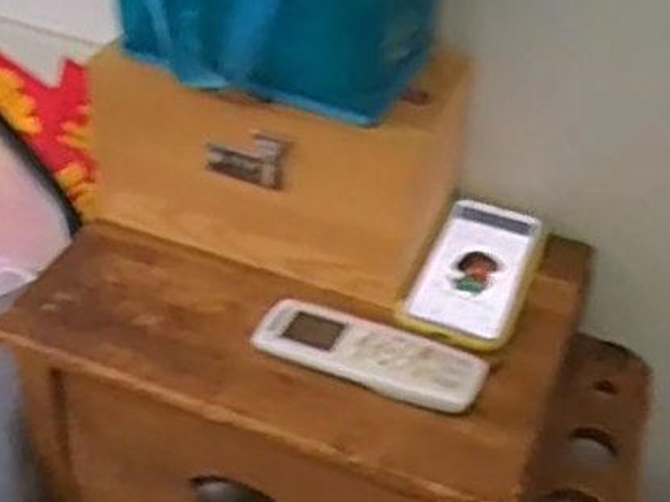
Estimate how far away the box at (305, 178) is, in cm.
82.4
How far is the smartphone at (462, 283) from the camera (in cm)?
81.7
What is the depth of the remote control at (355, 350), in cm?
72.8
